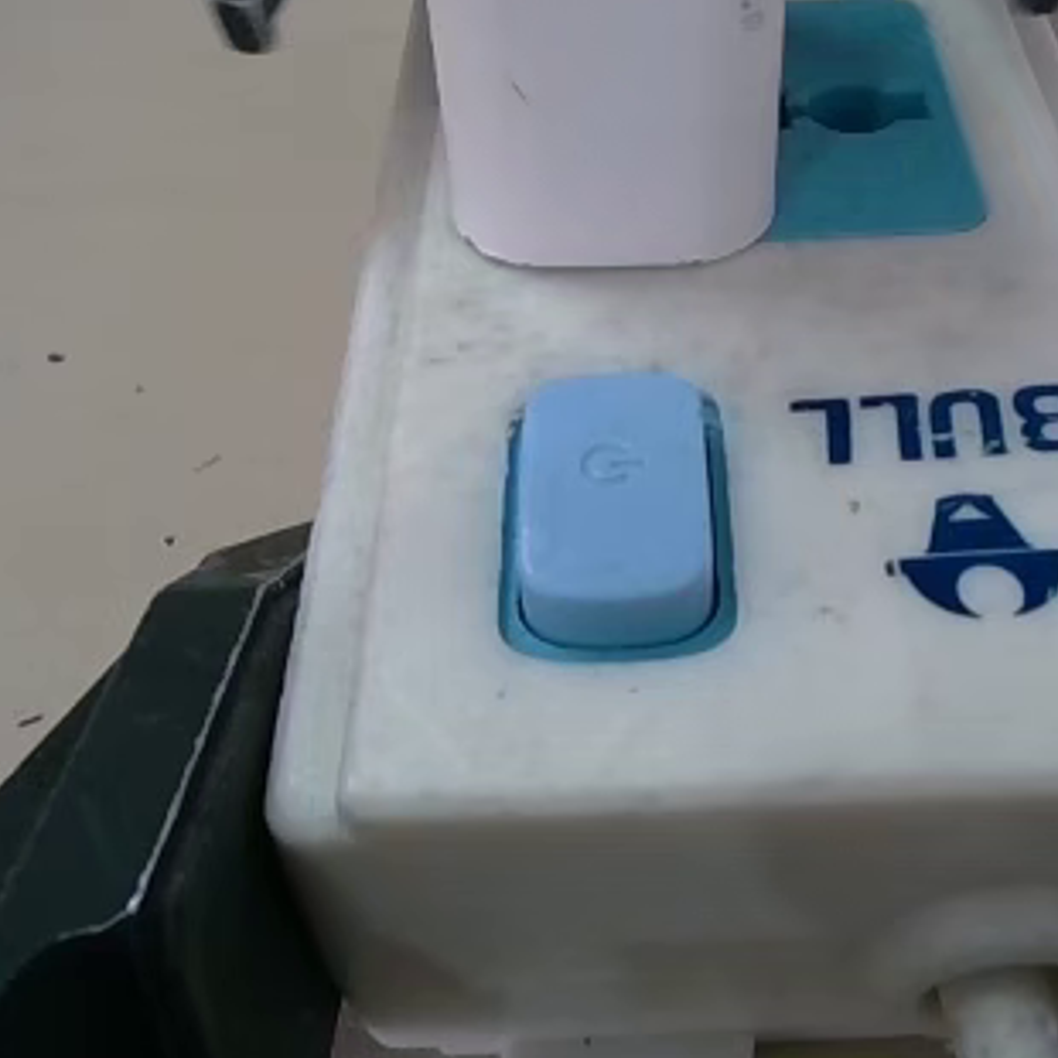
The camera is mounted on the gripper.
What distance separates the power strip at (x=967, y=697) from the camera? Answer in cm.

The depth is 6.8 centimetres.

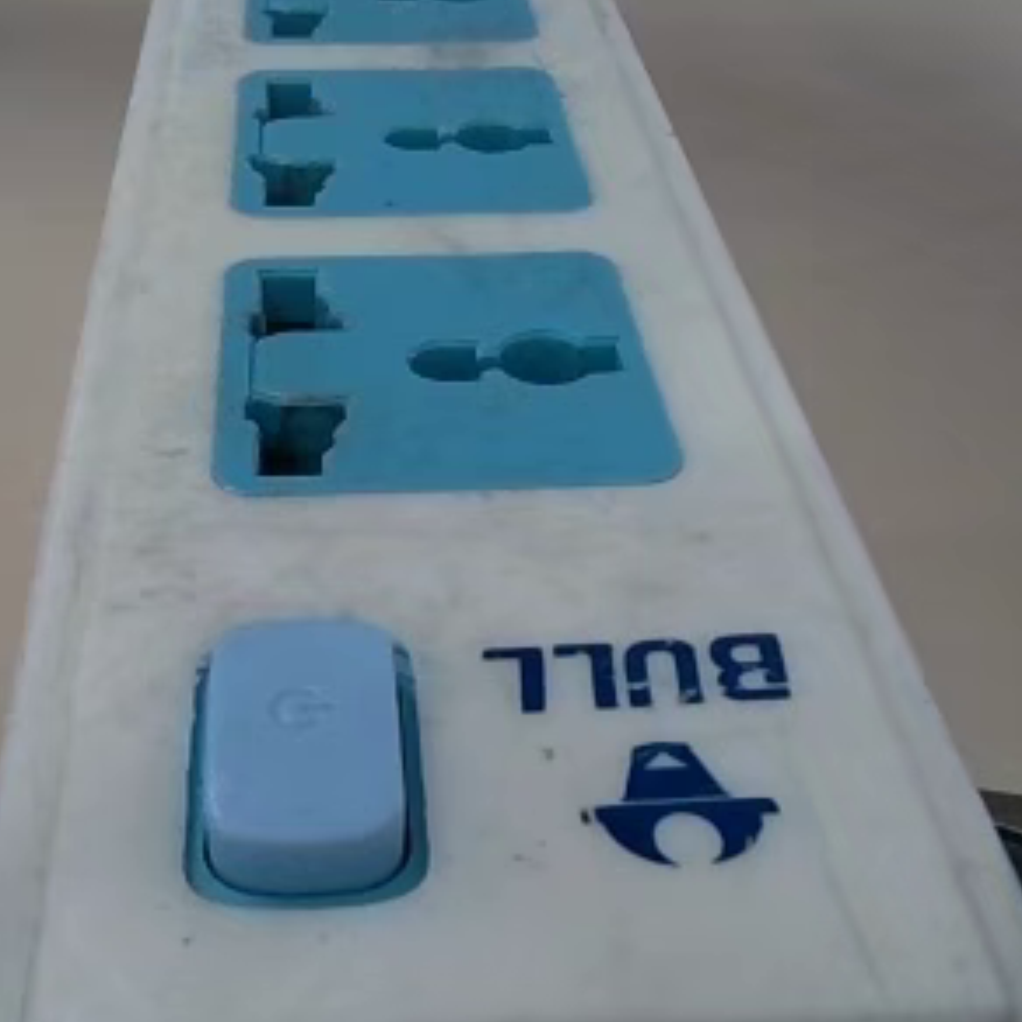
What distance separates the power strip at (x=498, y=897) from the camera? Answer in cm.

The depth is 6.9 centimetres.

